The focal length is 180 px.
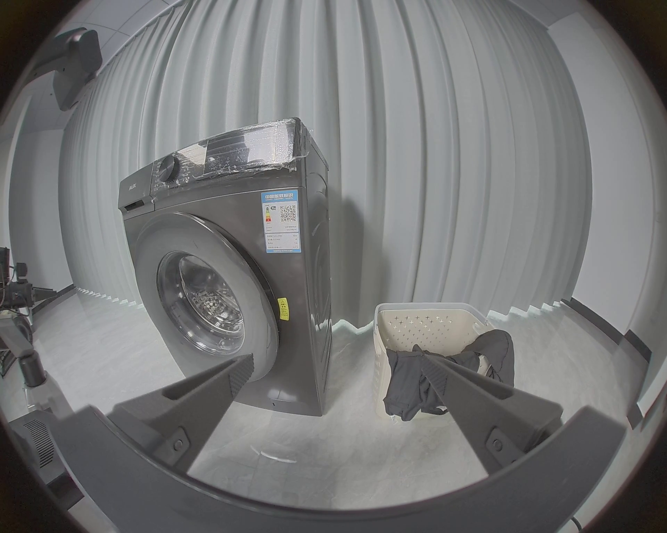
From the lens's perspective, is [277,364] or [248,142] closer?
[248,142]

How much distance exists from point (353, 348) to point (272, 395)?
487 mm

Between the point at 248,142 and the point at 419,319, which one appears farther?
the point at 419,319

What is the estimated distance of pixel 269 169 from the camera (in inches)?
10.56

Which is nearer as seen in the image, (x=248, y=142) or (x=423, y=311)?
(x=248, y=142)

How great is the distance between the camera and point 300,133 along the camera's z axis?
259 millimetres

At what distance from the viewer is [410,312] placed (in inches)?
24.15

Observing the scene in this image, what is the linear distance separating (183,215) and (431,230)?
0.965 m

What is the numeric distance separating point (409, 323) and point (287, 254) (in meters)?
0.531

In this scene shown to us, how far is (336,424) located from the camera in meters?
0.503

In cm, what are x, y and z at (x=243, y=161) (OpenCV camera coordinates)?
(-15.5, -18.0, 26.4)

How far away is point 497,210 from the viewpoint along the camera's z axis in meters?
0.758

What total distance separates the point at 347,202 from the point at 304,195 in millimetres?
573

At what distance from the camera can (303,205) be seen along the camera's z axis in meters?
0.300

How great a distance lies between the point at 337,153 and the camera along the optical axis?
754mm

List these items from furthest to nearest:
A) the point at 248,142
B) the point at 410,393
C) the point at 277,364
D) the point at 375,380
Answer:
the point at 375,380
the point at 277,364
the point at 410,393
the point at 248,142

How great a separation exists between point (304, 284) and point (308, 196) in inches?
6.52

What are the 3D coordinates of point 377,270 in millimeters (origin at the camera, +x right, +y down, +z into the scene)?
(228, 21, 920)

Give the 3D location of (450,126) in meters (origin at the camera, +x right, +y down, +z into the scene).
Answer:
(0.541, -0.651, 0.614)

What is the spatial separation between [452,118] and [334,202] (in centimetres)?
70.9

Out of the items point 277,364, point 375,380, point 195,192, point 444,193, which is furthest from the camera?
point 444,193

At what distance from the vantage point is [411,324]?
627 mm

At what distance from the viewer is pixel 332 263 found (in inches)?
35.03
